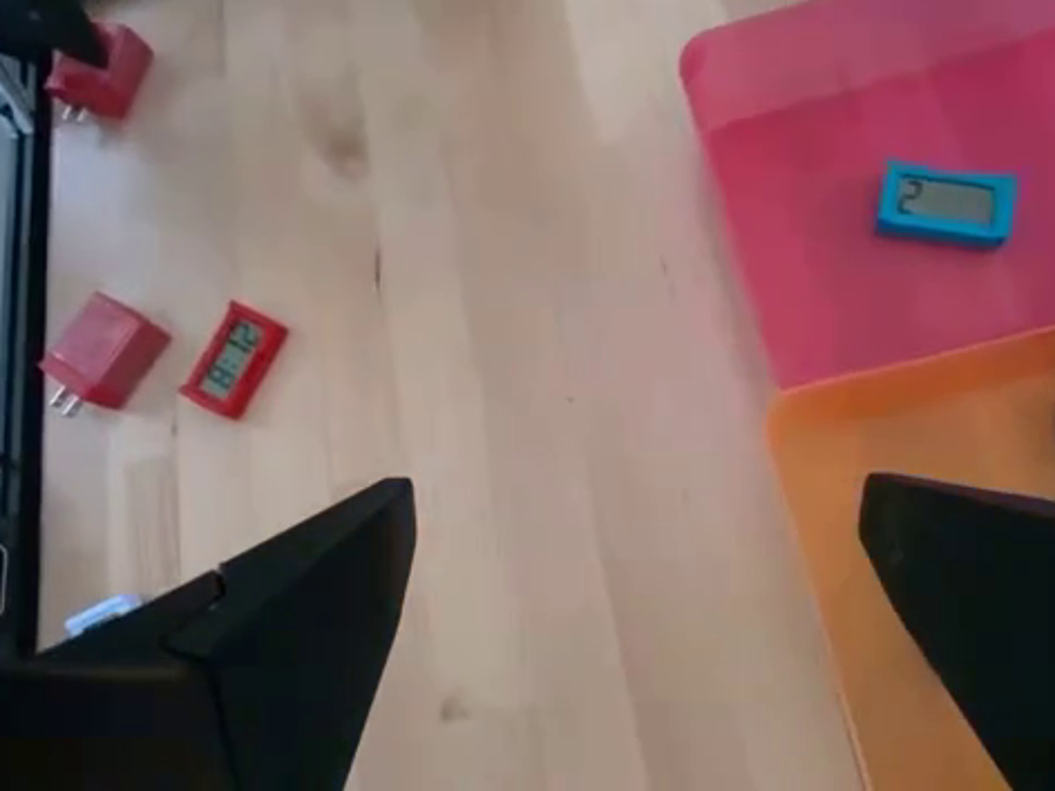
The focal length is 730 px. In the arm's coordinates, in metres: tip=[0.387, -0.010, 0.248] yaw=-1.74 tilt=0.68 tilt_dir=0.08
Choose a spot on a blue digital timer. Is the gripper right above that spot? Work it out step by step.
Blue digital timer: at (944, 206)
Spot straight below the gripper: (709, 579)
Offset right in the image ≈ 0.128 m
Offset up in the image ≈ 0.181 m
Image right, in the arm's axes = (cos(yaw), sin(yaw)) = (cos(-1.74), sin(-1.74)) = (-0.168, -0.986)
Image up, in the arm's axes = (-sin(yaw), cos(yaw)) = (0.986, -0.168)
Move = offset right × image right + offset up × image up = 0.128 × (-0.168, -0.986) + 0.181 × (0.986, -0.168) = (0.157, -0.157) m
New position = tip + move = (0.387, -0.010) + (0.157, -0.157) = (0.544, -0.167) m
Distance to move = √(0.157² + (-0.157)²) = 0.222 m
Lined up (within 0.02 m)? 0.222 ≥ 0.02, so no
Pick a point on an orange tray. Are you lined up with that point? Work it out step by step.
Orange tray: at (944, 418)
Spot straight below the gripper: (709, 579)
Offset right in the image ≈ 0.117 m
Offset up in the image ≈ 0.075 m
Image right, in the arm's axes = (cos(yaw), sin(yaw)) = (cos(-1.74), sin(-1.74)) = (-0.168, -0.986)
Image up, in the arm's axes = (-sin(yaw), cos(yaw)) = (0.986, -0.168)
Move = offset right × image right + offset up × image up = 0.117 × (-0.168, -0.986) + 0.075 × (0.986, -0.168) = (0.054, -0.128) m
New position = tip + move = (0.387, -0.010) + (0.054, -0.128) = (0.441, -0.138) m
Distance to move = √(0.054² + (-0.128)²) = 0.139 m
Lined up (within 0.02 m)? 0.139 ≥ 0.02, so no
